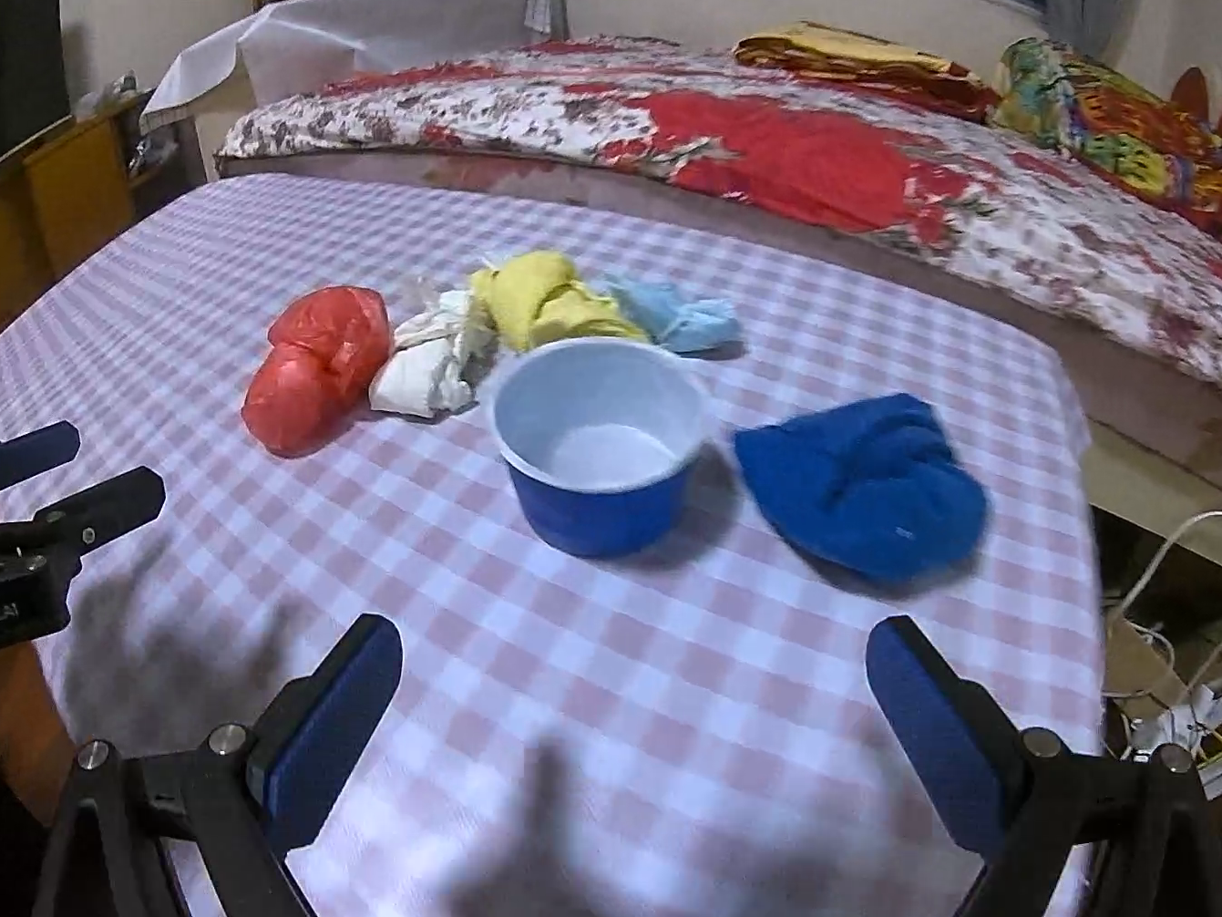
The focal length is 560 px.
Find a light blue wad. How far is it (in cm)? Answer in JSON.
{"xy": [682, 314], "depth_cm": 29.7}
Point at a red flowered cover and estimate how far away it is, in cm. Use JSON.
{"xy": [809, 159], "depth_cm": 41.7}
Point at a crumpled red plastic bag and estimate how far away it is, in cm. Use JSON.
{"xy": [317, 368], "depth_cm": 24.9}
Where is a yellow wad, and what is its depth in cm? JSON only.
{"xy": [545, 309], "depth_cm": 27.4}
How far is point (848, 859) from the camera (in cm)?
13.0
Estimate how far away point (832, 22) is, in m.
1.38
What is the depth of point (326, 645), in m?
0.18
